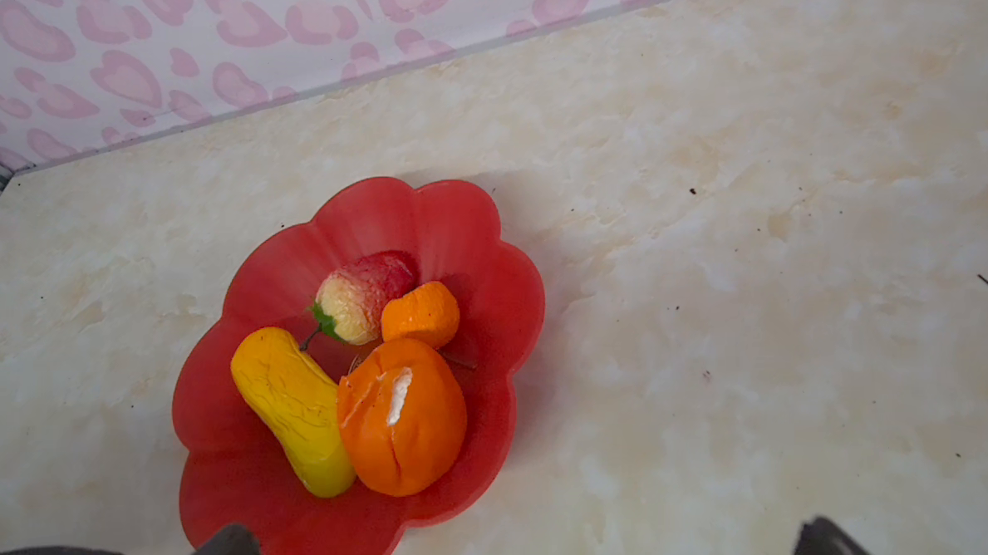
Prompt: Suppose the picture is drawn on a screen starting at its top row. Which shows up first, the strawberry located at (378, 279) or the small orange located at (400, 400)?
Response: The strawberry

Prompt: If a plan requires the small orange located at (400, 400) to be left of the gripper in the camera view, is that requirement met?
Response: Yes

